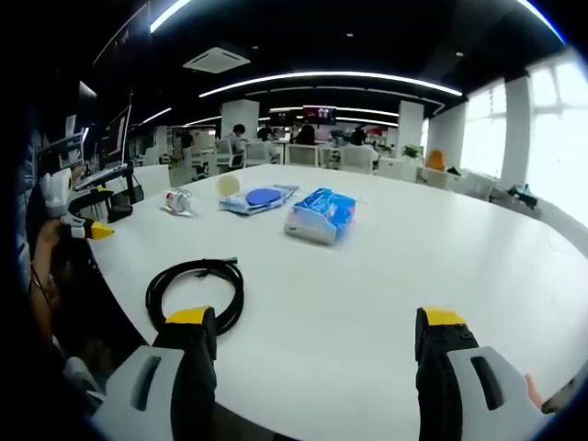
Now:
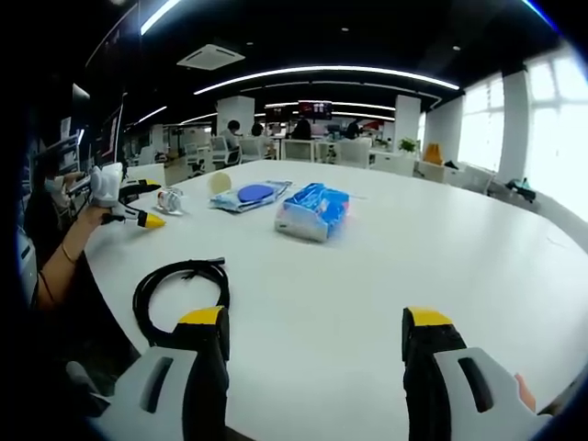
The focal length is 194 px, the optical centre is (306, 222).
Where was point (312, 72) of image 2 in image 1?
[317, 77]
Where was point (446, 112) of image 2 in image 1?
[449, 118]
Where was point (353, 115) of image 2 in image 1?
[356, 120]
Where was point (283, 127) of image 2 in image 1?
[287, 131]
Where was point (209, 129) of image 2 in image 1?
[213, 131]
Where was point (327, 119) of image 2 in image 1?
[331, 125]
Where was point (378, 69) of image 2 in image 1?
[382, 75]
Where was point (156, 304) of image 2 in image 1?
[169, 301]
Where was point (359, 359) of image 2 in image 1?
[369, 353]
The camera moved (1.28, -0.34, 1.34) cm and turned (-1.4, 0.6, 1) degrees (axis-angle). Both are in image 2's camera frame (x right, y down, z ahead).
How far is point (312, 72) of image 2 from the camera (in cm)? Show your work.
In image 1: (317, 77)
Lens distortion: too large to triangulate
Estimated depth ≈ 363.4 cm
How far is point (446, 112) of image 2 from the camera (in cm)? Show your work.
In image 1: (449, 118)
Lens distortion: too large to triangulate
Estimated depth ≈ 302.2 cm
